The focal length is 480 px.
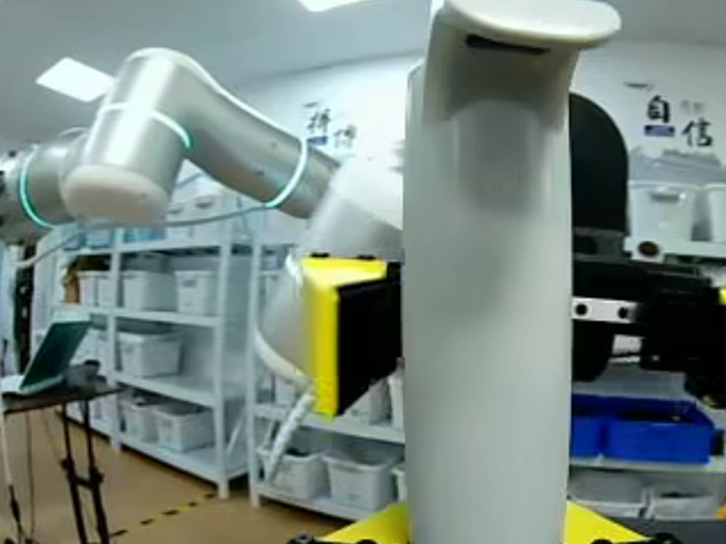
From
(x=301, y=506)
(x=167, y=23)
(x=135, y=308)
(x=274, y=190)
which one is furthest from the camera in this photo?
(x=135, y=308)

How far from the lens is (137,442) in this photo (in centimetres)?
285.4

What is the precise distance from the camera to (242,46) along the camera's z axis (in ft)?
9.356

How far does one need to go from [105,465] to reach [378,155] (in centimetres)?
257.8

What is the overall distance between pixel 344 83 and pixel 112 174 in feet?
8.991

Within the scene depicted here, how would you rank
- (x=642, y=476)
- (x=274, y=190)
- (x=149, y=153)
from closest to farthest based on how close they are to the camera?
1. (x=149, y=153)
2. (x=274, y=190)
3. (x=642, y=476)

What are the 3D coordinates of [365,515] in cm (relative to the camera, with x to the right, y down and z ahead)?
(-3.5, 108.6, 198.4)

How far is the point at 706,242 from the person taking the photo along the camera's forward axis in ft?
4.721

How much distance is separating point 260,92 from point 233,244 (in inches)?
51.69

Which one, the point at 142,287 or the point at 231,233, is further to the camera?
the point at 142,287

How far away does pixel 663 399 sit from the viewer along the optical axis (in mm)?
1891

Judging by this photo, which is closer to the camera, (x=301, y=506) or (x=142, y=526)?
(x=142, y=526)

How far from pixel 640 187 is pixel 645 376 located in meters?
0.945

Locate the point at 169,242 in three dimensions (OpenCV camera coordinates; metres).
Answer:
(-1.210, -0.202, 2.812)

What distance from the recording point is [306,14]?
2477mm

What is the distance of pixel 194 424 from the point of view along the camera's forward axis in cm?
279.5

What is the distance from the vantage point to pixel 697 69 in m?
1.937

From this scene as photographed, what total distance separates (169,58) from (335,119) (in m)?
2.565

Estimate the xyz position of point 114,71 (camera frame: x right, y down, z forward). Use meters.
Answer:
(-1.990, -1.532, 3.116)

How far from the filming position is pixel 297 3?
2360mm

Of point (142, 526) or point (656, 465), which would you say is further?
point (142, 526)

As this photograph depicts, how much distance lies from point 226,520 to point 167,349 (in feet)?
4.310

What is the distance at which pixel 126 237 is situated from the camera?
10.448 ft
